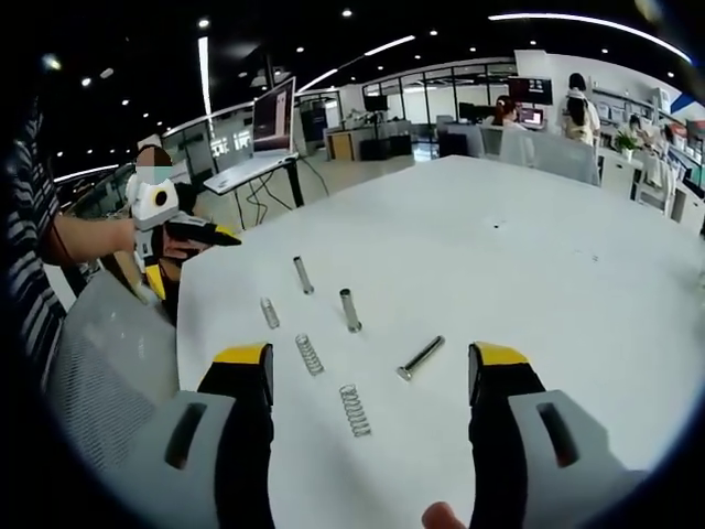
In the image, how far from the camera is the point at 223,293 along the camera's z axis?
386 mm

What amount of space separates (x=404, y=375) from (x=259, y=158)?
2.844ft

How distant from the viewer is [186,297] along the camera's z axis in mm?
388

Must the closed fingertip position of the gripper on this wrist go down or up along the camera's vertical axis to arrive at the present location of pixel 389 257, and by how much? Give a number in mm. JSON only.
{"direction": "up", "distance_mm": 57}

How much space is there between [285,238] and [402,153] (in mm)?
4826

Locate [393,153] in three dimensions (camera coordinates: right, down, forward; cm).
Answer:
(69.8, -219.6, 471.6)

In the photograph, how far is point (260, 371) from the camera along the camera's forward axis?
6.7 centimetres

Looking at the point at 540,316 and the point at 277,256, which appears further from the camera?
the point at 277,256

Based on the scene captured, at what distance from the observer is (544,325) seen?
22.1 centimetres

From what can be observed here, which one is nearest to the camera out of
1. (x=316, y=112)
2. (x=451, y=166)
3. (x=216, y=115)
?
(x=451, y=166)

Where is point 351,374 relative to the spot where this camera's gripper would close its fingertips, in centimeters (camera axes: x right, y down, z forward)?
(-1.4, 6.5, 10.0)

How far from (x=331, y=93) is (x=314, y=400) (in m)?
6.639

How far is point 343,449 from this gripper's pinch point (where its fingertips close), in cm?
11.3

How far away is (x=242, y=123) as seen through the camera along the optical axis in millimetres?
4389

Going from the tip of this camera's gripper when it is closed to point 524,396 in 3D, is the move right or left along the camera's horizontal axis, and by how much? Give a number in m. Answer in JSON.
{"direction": "right", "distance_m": 0.047}

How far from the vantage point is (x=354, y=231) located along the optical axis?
54.3 cm

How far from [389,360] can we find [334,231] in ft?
1.240

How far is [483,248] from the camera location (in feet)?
1.323

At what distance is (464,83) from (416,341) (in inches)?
238.20

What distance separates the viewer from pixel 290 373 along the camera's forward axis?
0.761ft

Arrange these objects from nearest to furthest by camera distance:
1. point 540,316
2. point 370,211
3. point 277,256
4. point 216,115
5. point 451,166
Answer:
point 540,316, point 277,256, point 370,211, point 451,166, point 216,115

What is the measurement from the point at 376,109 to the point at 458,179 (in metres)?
4.589

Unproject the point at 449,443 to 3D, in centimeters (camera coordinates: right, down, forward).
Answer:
(7.6, 16.2, 14.0)

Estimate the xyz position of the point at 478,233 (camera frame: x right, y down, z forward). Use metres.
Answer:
(0.252, -0.047, 0.459)

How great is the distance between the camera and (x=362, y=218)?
605 mm

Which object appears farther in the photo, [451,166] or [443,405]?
[451,166]

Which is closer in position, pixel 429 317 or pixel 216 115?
pixel 429 317
